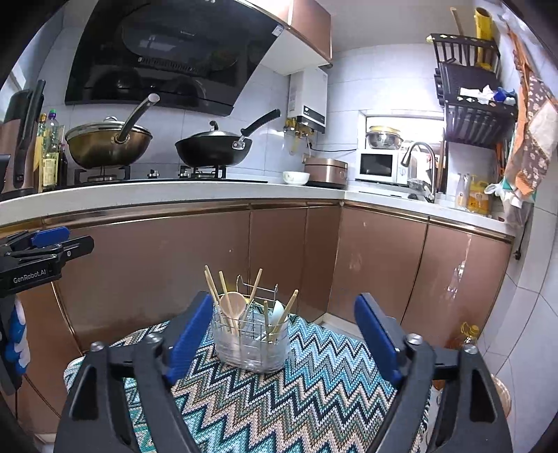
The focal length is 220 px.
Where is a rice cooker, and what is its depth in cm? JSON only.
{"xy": [326, 171], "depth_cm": 140.3}
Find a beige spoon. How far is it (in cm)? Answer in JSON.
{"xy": [232, 307], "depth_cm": 37.9}
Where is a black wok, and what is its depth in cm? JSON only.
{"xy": [212, 148], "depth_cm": 69.2}
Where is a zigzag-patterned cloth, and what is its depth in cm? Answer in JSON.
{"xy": [296, 400], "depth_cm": 29.5}
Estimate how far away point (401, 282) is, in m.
0.91
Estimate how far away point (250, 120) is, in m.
1.20
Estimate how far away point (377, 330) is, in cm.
8.3
